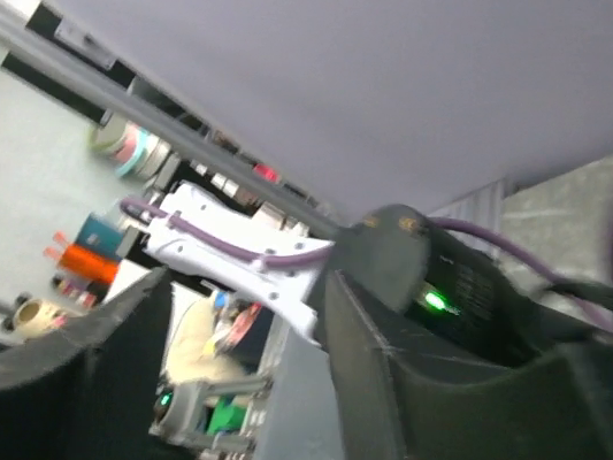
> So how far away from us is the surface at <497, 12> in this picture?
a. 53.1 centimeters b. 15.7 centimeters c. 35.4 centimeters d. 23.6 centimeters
a
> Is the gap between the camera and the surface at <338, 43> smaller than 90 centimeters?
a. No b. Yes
b
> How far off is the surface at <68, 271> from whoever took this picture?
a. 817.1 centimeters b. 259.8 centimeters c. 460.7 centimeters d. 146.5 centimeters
b
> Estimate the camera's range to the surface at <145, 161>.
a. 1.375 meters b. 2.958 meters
b
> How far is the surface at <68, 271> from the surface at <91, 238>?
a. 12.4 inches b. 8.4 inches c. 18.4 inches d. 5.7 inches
b
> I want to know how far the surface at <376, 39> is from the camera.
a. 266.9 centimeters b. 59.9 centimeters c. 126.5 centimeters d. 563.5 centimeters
b
